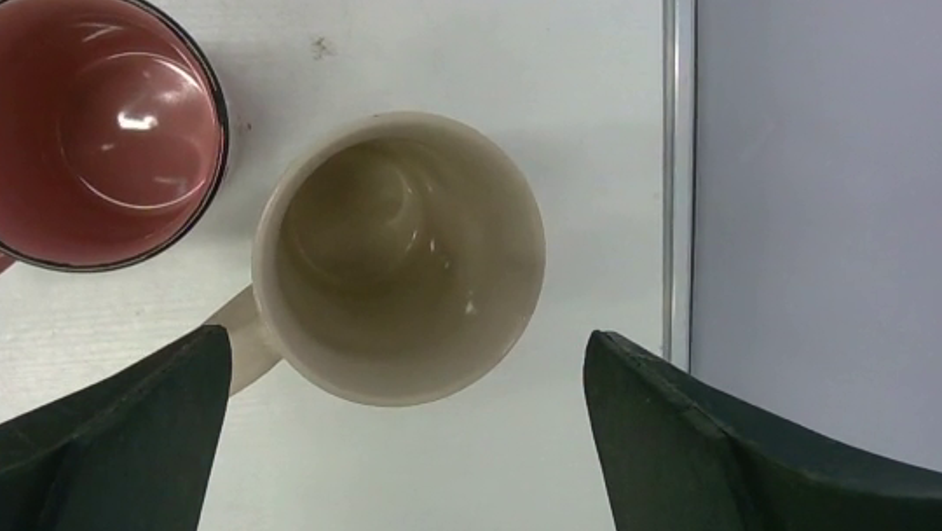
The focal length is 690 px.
Consider two statements: the upright red mug seen at (74, 128) is to the right of the upright cream mug seen at (398, 259), and the upright red mug seen at (74, 128) is to the left of the upright cream mug seen at (398, 259). Which statement fails, the second claim or the first claim? Answer: the first claim
Suppose the picture is mirrored top-to-bottom. Is the upright cream mug seen at (398, 259) then to the right or left of the upright red mug seen at (74, 128)? Answer: right
